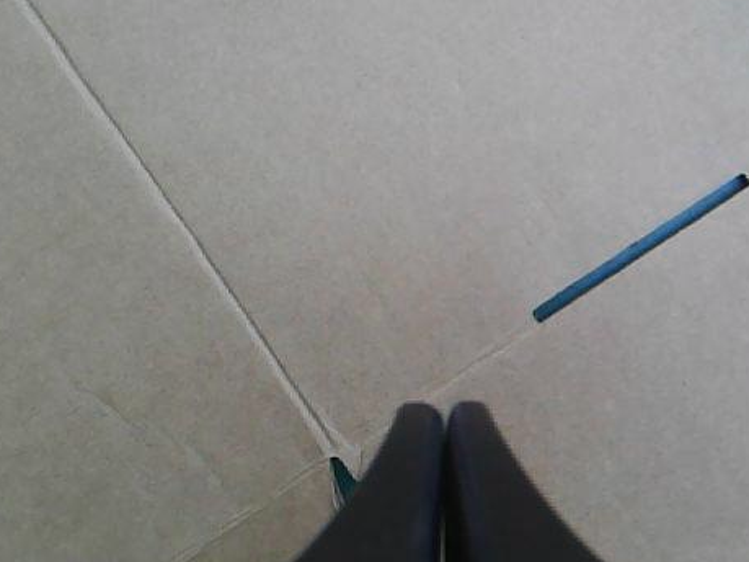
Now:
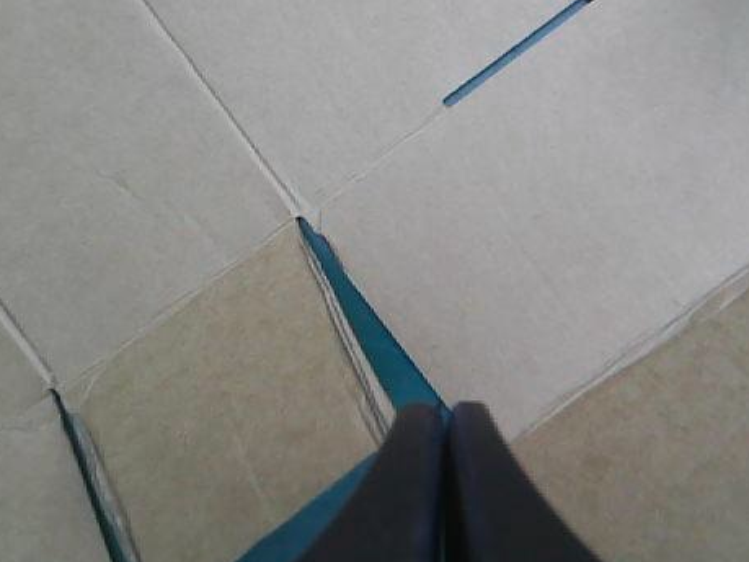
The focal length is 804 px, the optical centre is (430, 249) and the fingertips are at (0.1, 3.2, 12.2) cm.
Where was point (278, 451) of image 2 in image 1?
out of view
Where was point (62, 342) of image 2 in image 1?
out of view
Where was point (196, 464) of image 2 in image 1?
out of view
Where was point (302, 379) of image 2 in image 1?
out of view
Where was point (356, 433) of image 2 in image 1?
out of view
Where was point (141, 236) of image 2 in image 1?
[129, 470]
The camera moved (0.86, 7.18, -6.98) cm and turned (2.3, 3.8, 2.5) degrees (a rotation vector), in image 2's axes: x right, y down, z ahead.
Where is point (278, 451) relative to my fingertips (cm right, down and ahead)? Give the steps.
In image 1: out of view, so can't triangulate
Estimated depth ≈ 24.3 cm
Right of the camera = (x - centre x) × depth / focal length = (278 - 430) × 24.3 / 804 = -4.6 cm
Down from the camera = (y - centre y) × depth / focal length = (451 - 249) × 24.3 / 804 = 6.1 cm
From the fingertips = (right, down, depth) - fingertips = (-4.6, 6.1, 24.3) - (0.1, 3.2, 12.2) = (-4.7, 2.9, 12.1) cm
Between the fingers? no
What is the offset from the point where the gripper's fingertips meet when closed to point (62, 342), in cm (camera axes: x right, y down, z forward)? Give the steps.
In image 1: out of view, so can't triangulate
Estimated depth ≈ 26.7 cm
Right of the camera = (x - centre x) × depth / focal length = (62 - 430) × 26.7 / 804 = -12.2 cm
Down from the camera = (y - centre y) × depth / focal length = (342 - 249) × 26.7 / 804 = 3.1 cm
From the fingertips = (right, down, depth) - fingertips = (-12.2, 3.1, 26.7) - (0.1, 3.2, 12.2) = (-12.3, -0.1, 14.5) cm
Between the fingers? no
